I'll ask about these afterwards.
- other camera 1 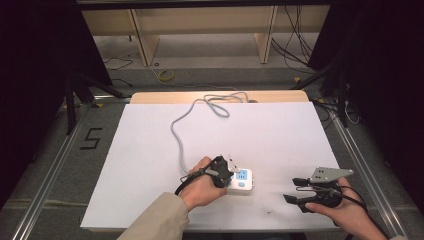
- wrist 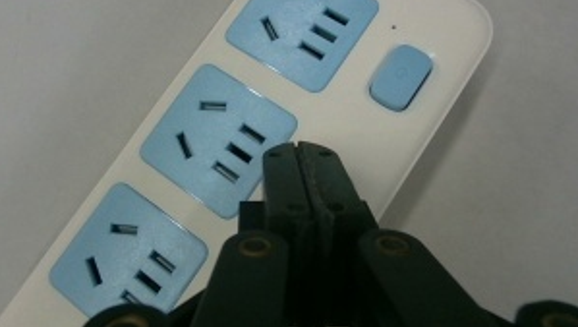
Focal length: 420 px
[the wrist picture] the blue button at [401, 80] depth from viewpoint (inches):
4.5
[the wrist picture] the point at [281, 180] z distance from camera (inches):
3.3
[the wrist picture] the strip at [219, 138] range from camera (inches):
4.6
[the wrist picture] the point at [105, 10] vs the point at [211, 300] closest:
point at [211, 300]
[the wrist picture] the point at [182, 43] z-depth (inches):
6.2
